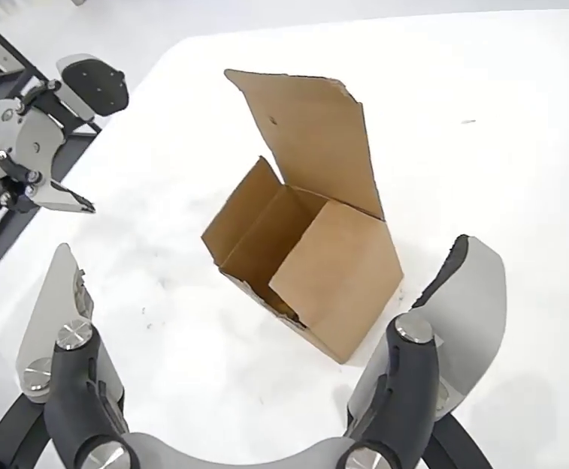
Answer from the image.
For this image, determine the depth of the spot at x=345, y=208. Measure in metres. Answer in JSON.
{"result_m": 0.216}
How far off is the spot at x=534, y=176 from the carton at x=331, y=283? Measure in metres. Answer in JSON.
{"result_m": 0.183}
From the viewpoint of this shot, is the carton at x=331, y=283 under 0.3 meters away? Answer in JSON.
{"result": true}
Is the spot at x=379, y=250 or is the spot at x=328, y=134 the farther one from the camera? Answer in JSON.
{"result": "spot at x=379, y=250"}
